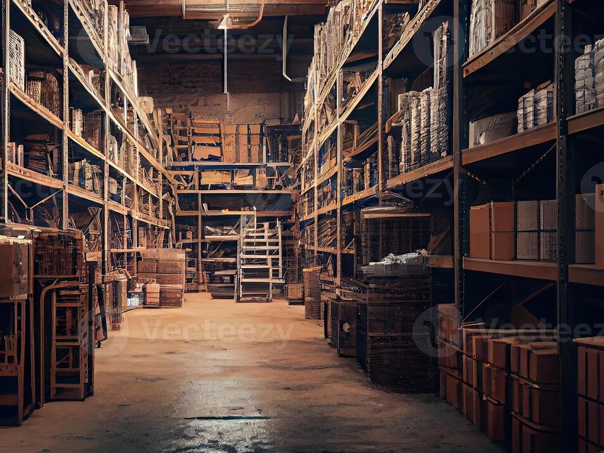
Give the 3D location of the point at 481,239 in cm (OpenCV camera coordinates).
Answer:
(127, 9, 437)

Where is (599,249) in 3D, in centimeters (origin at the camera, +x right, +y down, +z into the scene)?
(142, 11, 302)

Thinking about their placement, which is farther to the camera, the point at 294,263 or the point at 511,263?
the point at 294,263

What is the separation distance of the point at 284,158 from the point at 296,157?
74 centimetres

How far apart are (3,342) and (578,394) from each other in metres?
3.45

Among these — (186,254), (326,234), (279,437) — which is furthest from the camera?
(186,254)

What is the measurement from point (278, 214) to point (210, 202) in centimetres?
263

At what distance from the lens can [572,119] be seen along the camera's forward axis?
323cm

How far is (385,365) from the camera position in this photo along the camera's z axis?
5.02 metres

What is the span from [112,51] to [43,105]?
352 centimetres

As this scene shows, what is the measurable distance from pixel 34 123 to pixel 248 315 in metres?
4.84

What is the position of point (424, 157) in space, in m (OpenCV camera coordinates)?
(1.09, -0.64, 5.42)

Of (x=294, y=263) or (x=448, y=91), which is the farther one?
(x=294, y=263)

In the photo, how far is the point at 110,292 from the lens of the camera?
28.3 ft

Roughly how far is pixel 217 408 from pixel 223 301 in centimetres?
849

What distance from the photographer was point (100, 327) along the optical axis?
6813 millimetres

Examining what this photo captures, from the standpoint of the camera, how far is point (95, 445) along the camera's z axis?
342cm

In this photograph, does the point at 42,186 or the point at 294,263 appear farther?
the point at 294,263

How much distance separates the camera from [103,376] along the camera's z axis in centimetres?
521

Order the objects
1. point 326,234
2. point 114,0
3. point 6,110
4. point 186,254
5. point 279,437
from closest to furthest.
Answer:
1. point 279,437
2. point 6,110
3. point 326,234
4. point 114,0
5. point 186,254

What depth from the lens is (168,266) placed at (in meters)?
11.3

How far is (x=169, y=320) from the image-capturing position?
9.21 meters

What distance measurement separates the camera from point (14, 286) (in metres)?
3.78
